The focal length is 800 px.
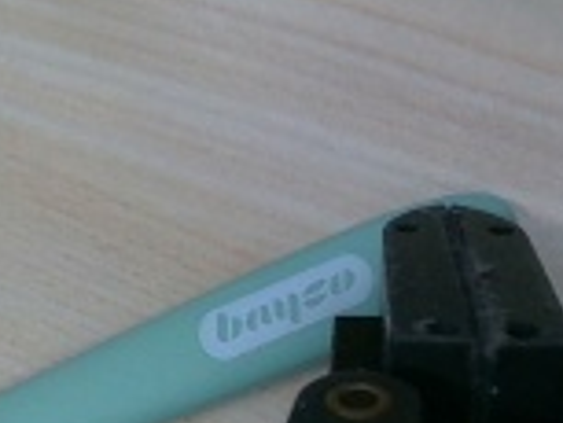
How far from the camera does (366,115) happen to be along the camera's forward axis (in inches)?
4.89

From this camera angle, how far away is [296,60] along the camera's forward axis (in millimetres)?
129

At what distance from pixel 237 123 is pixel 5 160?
0.038 metres

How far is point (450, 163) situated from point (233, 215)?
0.034m

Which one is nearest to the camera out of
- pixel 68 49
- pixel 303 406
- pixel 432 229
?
pixel 303 406

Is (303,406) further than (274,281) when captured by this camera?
No

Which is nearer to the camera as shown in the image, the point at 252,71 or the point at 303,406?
the point at 303,406

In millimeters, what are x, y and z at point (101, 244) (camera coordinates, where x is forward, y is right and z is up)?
(126, -27, -5)

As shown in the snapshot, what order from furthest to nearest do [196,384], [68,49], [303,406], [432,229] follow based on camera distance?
[68,49], [196,384], [432,229], [303,406]

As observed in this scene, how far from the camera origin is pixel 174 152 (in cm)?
12.8

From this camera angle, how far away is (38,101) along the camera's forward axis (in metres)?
0.135

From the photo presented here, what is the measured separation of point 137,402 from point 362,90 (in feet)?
0.189

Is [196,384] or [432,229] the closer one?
[432,229]

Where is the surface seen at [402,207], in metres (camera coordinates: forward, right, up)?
(0.119, 0.019, 0.001)

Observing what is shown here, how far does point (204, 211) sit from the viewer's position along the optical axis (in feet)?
0.410

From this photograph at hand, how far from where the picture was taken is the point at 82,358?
0.394 ft

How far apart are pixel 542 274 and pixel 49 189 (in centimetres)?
8.0

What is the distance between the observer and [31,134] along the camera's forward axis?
0.437 feet

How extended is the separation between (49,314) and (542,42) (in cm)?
8.7

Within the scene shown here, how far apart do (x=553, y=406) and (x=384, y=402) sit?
0.017m

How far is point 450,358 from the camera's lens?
75 millimetres

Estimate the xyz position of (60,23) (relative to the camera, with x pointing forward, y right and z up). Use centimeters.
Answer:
(13.8, -3.6, 3.1)

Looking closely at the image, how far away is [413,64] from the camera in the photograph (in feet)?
0.410
